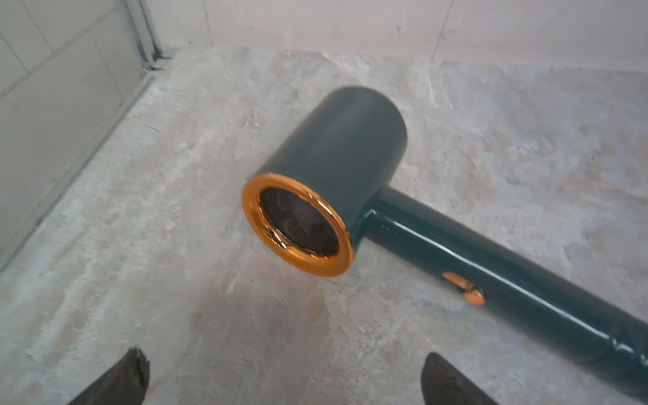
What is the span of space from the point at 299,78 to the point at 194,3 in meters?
0.185

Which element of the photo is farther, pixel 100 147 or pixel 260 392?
pixel 100 147

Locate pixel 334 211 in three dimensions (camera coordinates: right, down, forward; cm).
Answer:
(0.4, 0.4, 14.4)

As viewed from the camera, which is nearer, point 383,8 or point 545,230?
point 545,230

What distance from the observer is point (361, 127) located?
0.582 ft

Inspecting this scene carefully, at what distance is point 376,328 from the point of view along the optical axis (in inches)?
6.84

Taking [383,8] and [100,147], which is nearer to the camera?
[100,147]

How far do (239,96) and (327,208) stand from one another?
0.696ft

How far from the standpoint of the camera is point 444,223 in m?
0.168

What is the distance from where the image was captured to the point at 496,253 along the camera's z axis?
6.46 inches

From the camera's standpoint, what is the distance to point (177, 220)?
20.3 centimetres

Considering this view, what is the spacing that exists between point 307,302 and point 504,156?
20.6cm

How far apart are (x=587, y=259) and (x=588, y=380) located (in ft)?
0.245

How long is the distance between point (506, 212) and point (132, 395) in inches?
9.69

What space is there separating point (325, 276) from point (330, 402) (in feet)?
0.208

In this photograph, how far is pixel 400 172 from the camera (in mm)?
246

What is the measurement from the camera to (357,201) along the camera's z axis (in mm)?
155

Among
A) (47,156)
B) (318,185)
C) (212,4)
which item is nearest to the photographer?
(318,185)

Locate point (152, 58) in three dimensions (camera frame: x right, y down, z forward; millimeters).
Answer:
(-237, -186, 363)

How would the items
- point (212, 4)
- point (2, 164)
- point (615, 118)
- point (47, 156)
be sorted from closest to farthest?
point (2, 164)
point (47, 156)
point (615, 118)
point (212, 4)

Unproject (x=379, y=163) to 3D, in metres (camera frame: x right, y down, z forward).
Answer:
(0.031, -0.021, 0.173)

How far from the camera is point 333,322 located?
0.568 ft

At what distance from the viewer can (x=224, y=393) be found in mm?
146
